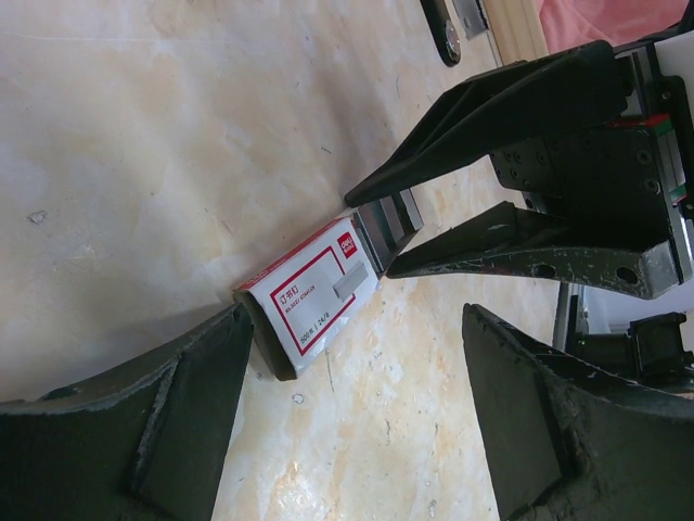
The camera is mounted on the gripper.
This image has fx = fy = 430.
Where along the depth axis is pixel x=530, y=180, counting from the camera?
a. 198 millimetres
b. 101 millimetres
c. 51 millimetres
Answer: a. 198 millimetres
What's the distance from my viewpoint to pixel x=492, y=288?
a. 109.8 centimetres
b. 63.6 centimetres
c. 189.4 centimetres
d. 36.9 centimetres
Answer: d. 36.9 centimetres
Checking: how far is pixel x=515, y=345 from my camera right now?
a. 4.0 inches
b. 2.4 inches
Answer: a. 4.0 inches
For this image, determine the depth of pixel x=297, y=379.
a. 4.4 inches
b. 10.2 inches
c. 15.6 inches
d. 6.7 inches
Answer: d. 6.7 inches
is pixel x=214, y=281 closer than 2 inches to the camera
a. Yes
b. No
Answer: b. No
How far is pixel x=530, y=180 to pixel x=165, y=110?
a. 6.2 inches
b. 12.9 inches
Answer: a. 6.2 inches
